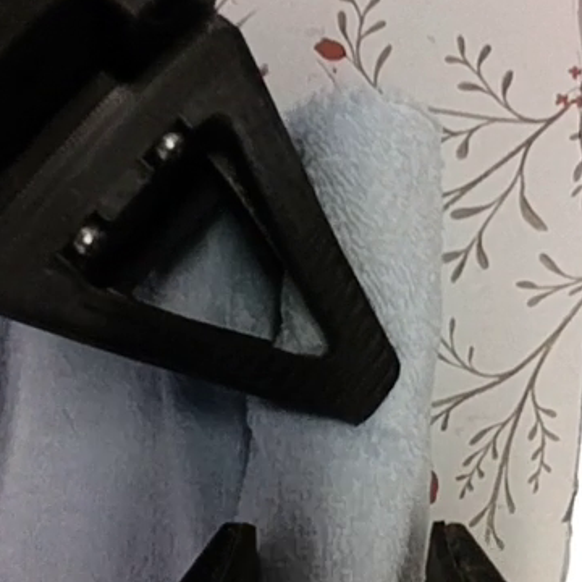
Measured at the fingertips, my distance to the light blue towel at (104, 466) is 84 mm.
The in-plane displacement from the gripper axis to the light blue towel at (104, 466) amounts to 69 mm to the left and 25 mm down.
